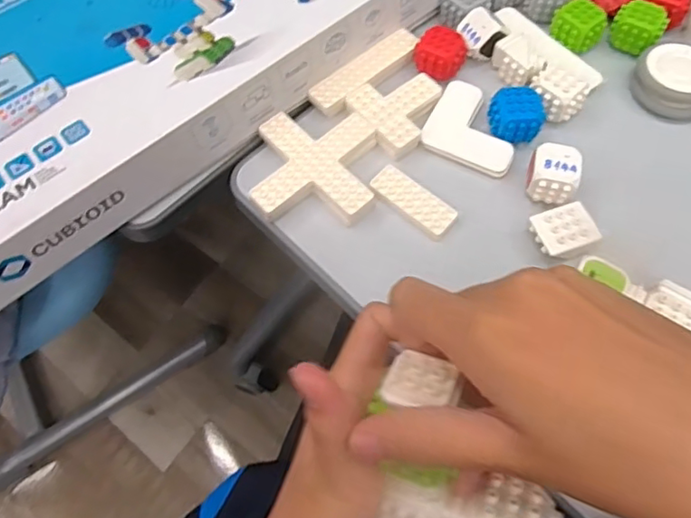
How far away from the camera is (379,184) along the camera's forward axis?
0.422m

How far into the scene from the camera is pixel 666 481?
0.170m

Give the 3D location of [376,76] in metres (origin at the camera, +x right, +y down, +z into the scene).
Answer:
(0.024, -0.146, 0.448)

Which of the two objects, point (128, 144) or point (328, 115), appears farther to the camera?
point (328, 115)

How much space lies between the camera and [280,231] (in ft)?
1.363

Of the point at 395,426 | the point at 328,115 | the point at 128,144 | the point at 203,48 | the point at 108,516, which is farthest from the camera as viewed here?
the point at 108,516

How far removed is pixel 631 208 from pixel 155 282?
0.808 m

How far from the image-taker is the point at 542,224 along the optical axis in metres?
0.389

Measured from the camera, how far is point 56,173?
371 mm

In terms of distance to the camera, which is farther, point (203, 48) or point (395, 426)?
point (203, 48)

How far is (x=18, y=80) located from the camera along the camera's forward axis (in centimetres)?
40.8

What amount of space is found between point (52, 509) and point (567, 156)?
2.947ft

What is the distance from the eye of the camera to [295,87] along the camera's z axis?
43.3 centimetres

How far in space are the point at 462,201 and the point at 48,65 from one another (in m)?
0.319

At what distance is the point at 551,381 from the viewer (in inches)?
7.25

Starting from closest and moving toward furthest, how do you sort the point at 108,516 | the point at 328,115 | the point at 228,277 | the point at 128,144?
the point at 128,144 → the point at 328,115 → the point at 108,516 → the point at 228,277

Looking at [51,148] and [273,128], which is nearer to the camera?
[51,148]

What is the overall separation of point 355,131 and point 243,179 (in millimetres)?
92

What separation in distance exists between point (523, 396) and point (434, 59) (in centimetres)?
32.1

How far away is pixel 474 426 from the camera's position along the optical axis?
0.205 m

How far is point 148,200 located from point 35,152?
7.9cm

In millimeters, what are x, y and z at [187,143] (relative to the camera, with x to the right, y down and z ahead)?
(-110, -81, 396)

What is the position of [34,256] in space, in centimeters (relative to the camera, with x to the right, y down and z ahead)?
(-19.8, -0.4, 37.4)
